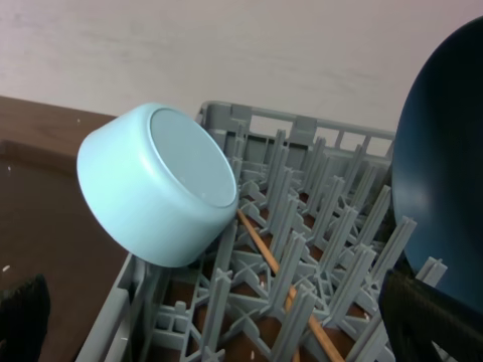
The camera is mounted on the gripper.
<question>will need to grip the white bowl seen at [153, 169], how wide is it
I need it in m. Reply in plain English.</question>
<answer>Around 0.103 metres, I'd say.</answer>
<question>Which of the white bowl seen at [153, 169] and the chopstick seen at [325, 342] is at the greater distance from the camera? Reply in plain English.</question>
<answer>The chopstick is the farther one.</answer>
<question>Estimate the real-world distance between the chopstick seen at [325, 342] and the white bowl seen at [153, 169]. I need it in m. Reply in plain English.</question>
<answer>About 0.177 metres.</answer>
